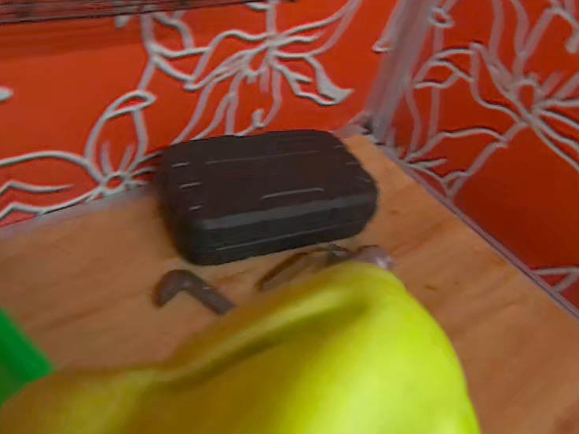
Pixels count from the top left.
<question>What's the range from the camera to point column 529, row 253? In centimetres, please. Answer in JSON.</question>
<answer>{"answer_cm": 77.5}</answer>
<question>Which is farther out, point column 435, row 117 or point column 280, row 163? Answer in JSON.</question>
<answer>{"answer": "point column 435, row 117"}</answer>
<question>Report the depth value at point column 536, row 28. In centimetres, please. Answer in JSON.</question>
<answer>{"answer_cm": 68.6}</answer>
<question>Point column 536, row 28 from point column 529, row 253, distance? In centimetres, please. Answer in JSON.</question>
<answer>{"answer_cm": 28.9}</answer>
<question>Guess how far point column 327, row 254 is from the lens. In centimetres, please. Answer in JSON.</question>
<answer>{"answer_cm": 61.1}</answer>
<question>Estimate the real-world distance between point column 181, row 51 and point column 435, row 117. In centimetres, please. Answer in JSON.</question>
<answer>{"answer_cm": 42.8}</answer>
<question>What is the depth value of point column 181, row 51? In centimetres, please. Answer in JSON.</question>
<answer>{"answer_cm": 57.8}</answer>
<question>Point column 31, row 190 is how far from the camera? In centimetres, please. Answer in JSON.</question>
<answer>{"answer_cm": 55.6}</answer>
